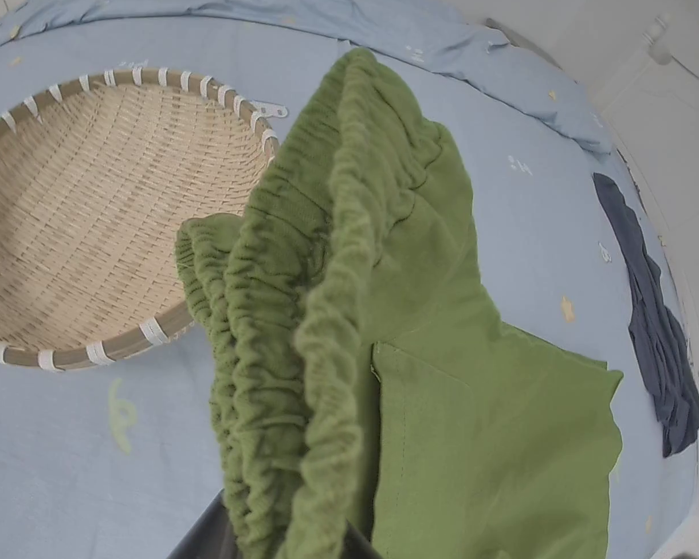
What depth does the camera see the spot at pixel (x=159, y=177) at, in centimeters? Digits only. 23.7
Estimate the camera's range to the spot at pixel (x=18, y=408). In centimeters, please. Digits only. 11.6
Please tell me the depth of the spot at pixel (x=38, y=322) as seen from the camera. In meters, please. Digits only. 0.138
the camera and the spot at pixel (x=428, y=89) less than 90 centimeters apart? Yes
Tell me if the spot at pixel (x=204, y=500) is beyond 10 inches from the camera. No
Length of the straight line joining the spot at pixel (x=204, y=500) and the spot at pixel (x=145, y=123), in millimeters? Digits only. 340
